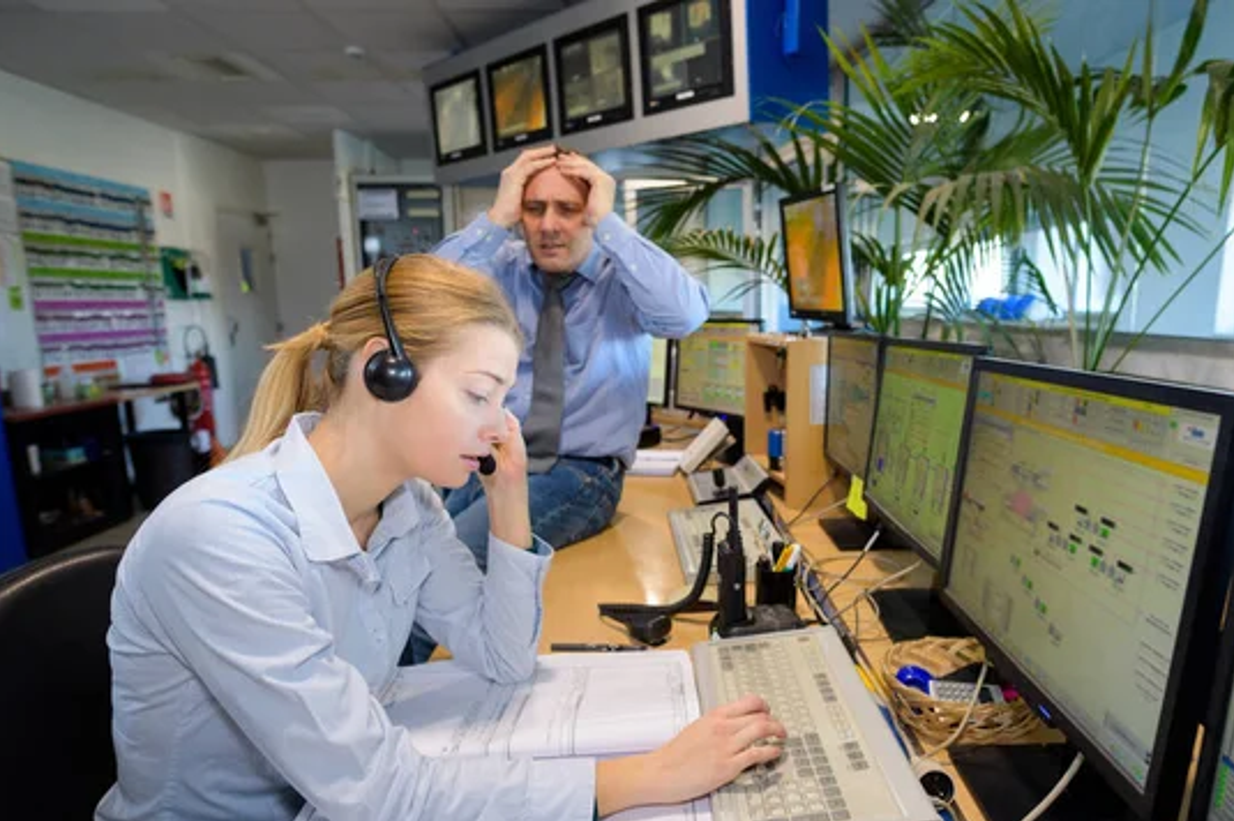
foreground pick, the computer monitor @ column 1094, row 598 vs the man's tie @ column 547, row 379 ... the computer monitor
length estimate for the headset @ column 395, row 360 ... 246 mm
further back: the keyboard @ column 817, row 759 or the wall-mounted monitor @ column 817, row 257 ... the wall-mounted monitor
